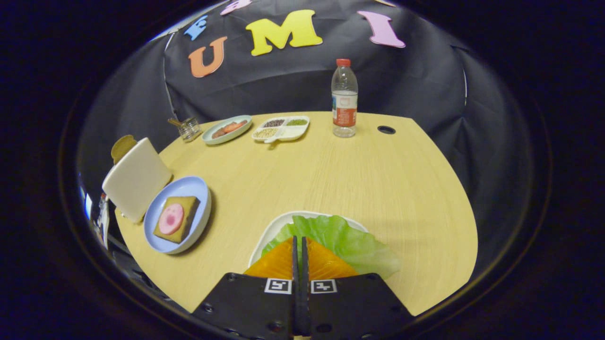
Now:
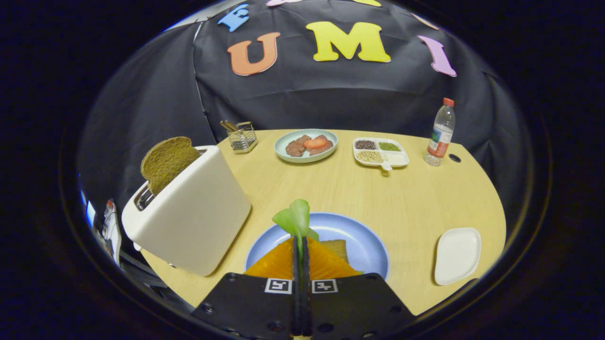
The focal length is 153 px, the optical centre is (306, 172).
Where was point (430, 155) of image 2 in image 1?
[337, 126]
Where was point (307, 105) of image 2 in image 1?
[248, 95]
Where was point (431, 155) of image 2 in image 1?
[338, 126]
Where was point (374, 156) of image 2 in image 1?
[271, 132]
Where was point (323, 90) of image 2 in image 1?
[259, 80]
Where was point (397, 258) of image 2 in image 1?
[228, 220]
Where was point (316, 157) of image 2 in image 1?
[223, 139]
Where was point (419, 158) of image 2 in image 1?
[328, 130]
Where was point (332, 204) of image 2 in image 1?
[212, 173]
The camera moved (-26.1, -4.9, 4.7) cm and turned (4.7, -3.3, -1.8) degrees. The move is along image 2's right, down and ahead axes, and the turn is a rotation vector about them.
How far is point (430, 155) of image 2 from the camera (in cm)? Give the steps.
Same point in image 1: (337, 126)
Lens distortion: too large to triangulate
Depth ≈ 33.3 cm
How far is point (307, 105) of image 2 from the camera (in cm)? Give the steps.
Same point in image 1: (248, 95)
Lens distortion: too large to triangulate
Depth ≈ 66.8 cm
